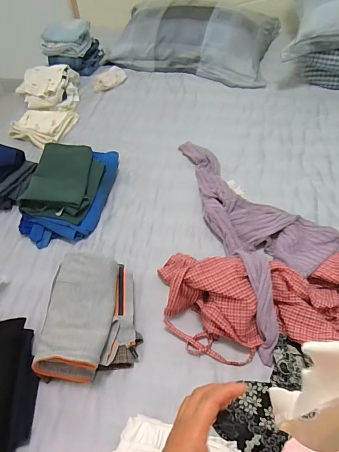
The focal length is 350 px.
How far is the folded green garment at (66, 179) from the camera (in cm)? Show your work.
Edges: (83, 145), (47, 216)
True span ≈ 24.2 cm
Span in the image = √((83 - 47)² + (216 - 145)²) = 80 px
Depth = focal length × true span / span in the image = 350 × 24.2 / 80 = 105.9 cm
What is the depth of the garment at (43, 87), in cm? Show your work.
Edges: (15, 89), (78, 89)
True span ≈ 25.4 cm
Span in the image = 78 - 15 = 63 px
Depth = focal length × true span / span in the image = 350 × 25.4 / 63 = 141.1 cm
